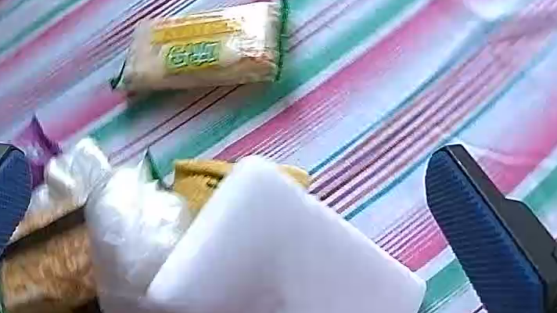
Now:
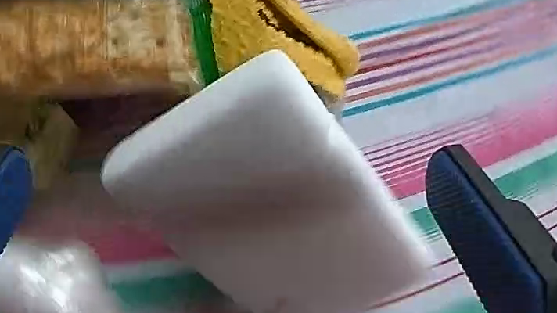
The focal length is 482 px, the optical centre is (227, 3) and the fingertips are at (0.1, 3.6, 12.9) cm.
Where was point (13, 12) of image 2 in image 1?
[48, 249]
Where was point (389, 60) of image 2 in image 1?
[364, 164]
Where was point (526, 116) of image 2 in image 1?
[515, 146]
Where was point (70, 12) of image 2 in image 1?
[83, 235]
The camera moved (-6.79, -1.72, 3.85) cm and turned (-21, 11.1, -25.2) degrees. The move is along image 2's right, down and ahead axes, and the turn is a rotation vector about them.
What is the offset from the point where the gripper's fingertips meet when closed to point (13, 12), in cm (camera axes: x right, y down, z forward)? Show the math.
Same point in image 1: (48, 249)
Lens distortion: too large to triangulate
Depth ≈ 14.4 cm
Right of the camera ≈ -6.9 cm
Down from the camera ≈ 0.3 cm
Offset = (right, down, depth) − fingertips = (-6.9, 0.3, 14.4) − (0.1, 3.6, 12.9) = (-7.0, -3.3, 1.5) cm
If I closed now, would that point be between the fingertips? no
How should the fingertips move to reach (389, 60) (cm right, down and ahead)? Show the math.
Same point in image 1: (364, 164)
Lens distortion: noticeable, but triangulation still works here
Without the rotation = (364, 164) rotated by (21, -11.1, 25.2) degrees = (226, 4)
Disparity in x = 226 − 389 = -163 px
Pixels from centre = 226 − 227 = -1 px
Depth = (focal length × move right − pixels from centre × move ahead) / disparity = (482 × (-6.79) − (-1) × 3.85) / (-163) = (-3272.78 − (-3.85)) / (-163) = -3268.93 / (-163) = 20.1 cm
Right of the camera ≈ 7.1 cm
Down from the camera ≈ 2.5 cm
Offset = (right, down, depth) − fingertips = (7.1, 2.5, 20.1) − (0.1, 3.6, 12.9) = (7.0, -1.1, 7.2) cm
If I closed now, would that point be between the fingertips? no
